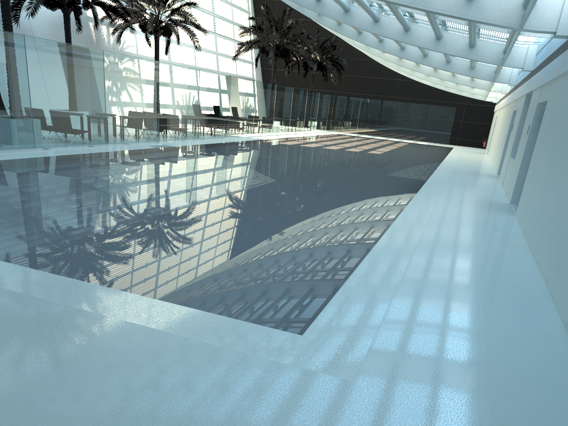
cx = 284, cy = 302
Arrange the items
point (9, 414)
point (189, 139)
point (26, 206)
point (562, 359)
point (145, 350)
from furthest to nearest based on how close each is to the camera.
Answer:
point (189, 139) > point (26, 206) > point (562, 359) > point (145, 350) > point (9, 414)

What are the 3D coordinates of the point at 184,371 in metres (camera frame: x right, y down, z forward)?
(-0.67, 0.46, 3.24)

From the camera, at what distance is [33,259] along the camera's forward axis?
5.06 metres

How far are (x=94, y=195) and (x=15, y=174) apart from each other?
2.32m

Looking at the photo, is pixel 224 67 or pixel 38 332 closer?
pixel 38 332

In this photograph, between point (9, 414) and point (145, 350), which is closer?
point (9, 414)

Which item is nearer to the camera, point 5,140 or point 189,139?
point 5,140

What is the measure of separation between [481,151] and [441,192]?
78.2 ft

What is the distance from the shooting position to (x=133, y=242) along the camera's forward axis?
236 inches

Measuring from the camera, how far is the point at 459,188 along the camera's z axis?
13.4 m

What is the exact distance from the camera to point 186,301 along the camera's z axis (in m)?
4.44

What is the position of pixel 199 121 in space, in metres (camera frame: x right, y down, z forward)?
(-3.50, -7.51, 20.03)

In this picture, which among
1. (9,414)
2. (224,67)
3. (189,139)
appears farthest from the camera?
(224,67)

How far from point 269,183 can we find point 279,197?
5.77ft

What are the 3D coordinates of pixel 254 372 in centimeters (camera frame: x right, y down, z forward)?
(-20, 48, 331)

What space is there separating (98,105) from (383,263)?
12.1 meters

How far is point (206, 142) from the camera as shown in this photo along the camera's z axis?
19.4m

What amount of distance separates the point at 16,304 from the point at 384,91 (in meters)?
38.8

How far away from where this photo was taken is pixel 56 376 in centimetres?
303

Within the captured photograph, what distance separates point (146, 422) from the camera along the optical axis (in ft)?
8.85

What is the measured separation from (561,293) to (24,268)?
18.1ft

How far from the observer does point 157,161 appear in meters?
13.0

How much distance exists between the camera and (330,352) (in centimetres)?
375
